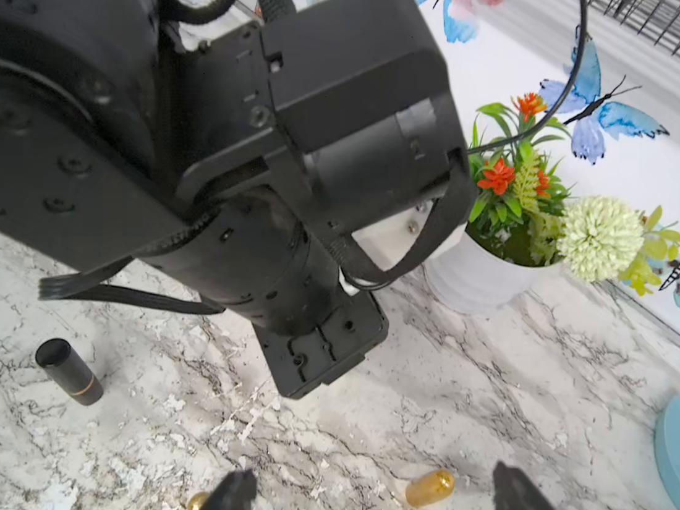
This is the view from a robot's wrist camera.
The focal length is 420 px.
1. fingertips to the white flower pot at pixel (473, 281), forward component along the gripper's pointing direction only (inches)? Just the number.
10.7
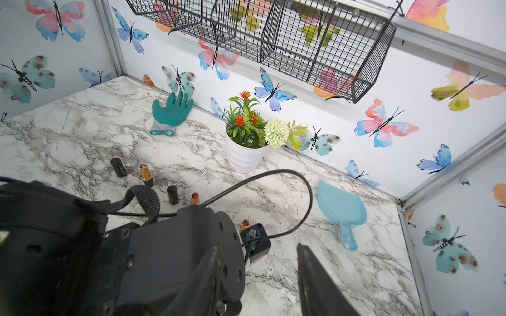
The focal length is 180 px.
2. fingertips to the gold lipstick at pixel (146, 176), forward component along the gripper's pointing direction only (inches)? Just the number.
10.8
